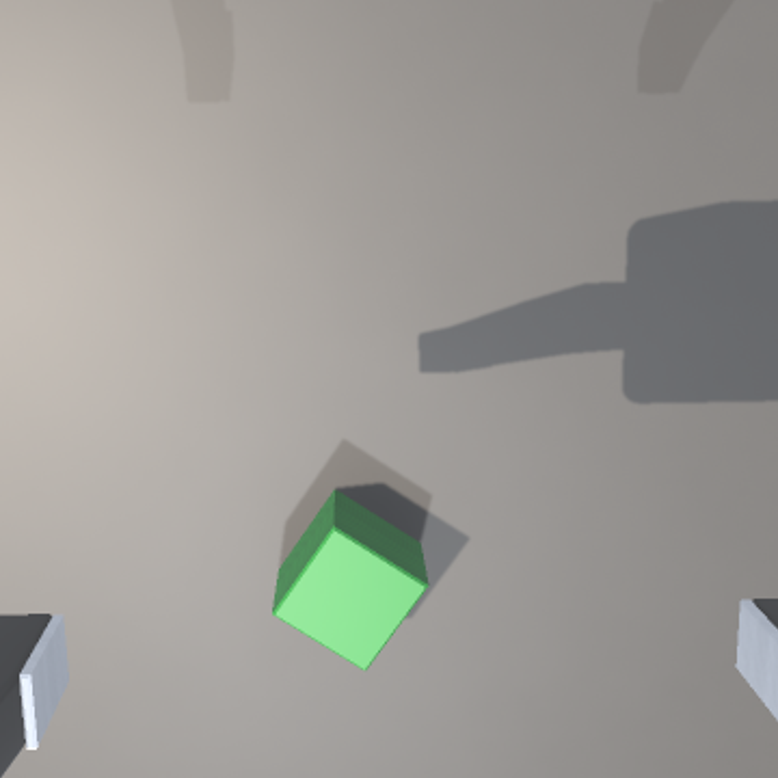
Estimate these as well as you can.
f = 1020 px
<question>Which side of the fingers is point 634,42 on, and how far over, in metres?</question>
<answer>0.079 right</answer>
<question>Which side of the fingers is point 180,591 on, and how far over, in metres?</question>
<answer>0.061 left</answer>
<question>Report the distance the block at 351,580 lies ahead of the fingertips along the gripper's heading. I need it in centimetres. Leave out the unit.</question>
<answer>13.2</answer>
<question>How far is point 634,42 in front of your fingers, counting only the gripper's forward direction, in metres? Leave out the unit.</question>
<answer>0.164</answer>
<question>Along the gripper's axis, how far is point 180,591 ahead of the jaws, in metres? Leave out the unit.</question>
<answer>0.168</answer>
